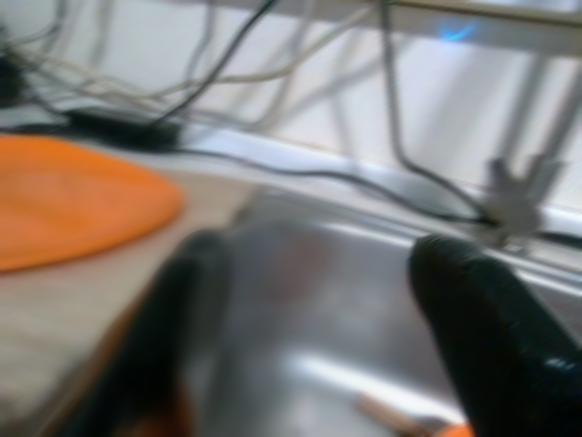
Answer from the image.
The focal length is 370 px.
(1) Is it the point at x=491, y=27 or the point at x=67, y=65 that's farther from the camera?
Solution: the point at x=67, y=65
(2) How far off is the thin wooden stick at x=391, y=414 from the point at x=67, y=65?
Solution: 59.3cm
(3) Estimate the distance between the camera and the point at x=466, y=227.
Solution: 38.0cm
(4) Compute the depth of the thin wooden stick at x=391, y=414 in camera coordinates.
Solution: 35.7cm
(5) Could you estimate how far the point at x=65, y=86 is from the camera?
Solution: 52.0cm
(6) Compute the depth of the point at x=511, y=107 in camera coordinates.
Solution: 36.9cm
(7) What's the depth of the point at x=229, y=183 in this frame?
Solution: 35.1cm
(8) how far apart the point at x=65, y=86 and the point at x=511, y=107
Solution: 57.4cm
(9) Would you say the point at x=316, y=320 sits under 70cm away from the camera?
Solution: yes
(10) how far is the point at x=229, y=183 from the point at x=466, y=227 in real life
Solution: 24.9cm
